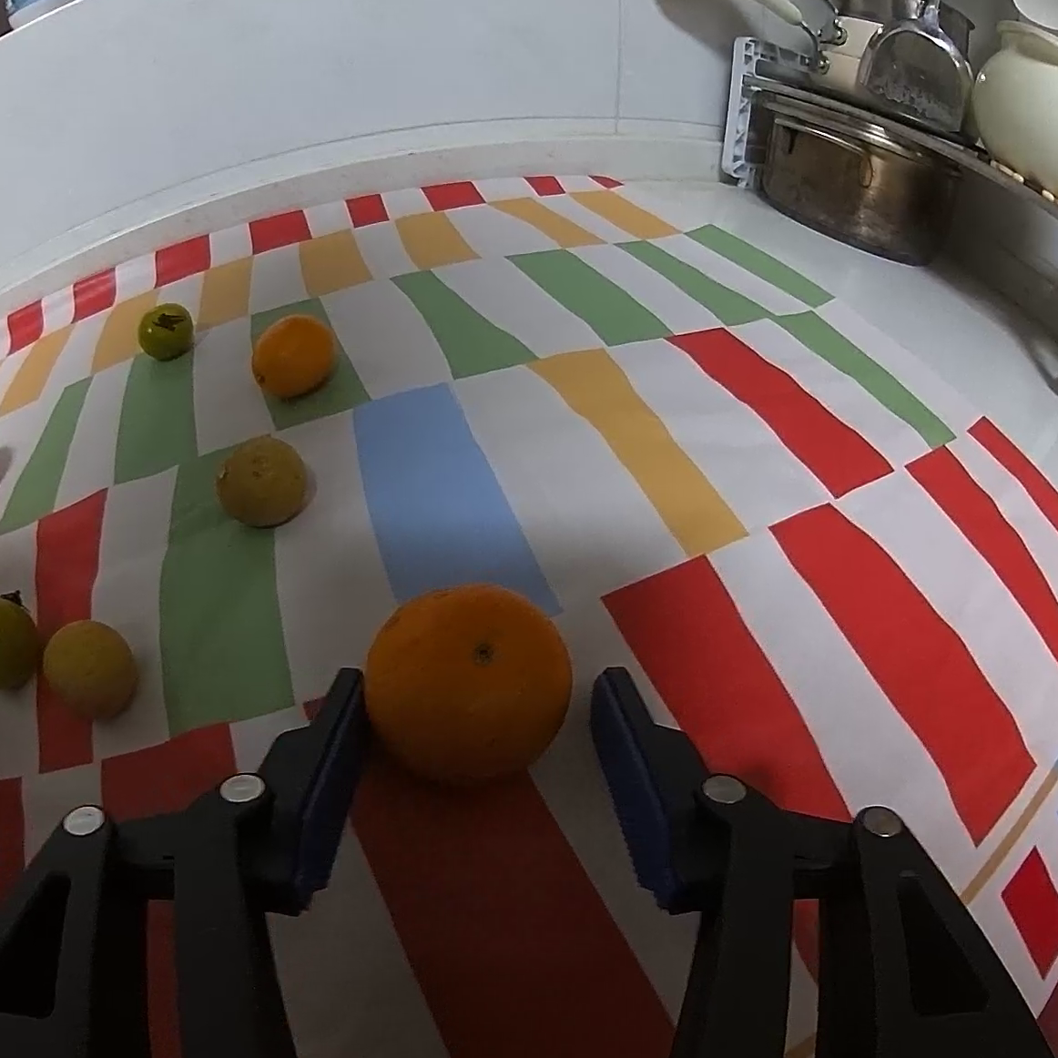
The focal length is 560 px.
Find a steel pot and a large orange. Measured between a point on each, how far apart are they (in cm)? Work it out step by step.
Steel pot: at (852, 178), depth ≈ 31.9 cm
Large orange: at (470, 681), depth ≈ 9.8 cm
Gap across the image ≈ 44.3 cm
Depth gap = 31.9 − 9.8 = 22.1 cm
Distance = √(gap across the image² + depth gap²) = √(44.3² + 22.1²) = 49.5 cm
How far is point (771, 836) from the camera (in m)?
0.063
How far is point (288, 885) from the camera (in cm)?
6.1
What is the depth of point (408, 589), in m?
0.149
